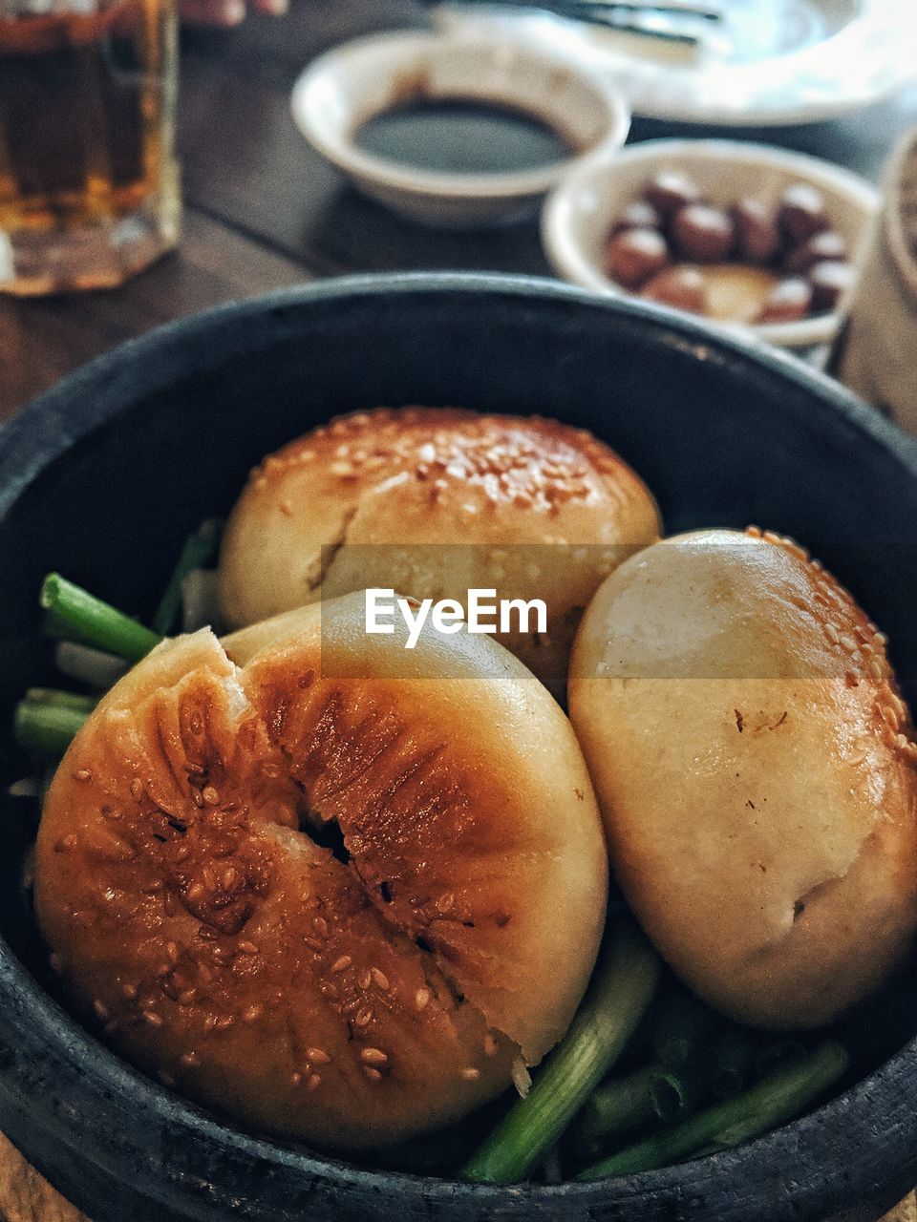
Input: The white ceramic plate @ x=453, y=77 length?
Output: About 0.091 metres.
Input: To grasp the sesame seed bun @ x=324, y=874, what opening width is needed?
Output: About 0.080 metres.
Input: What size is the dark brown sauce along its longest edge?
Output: About 0.058 metres.
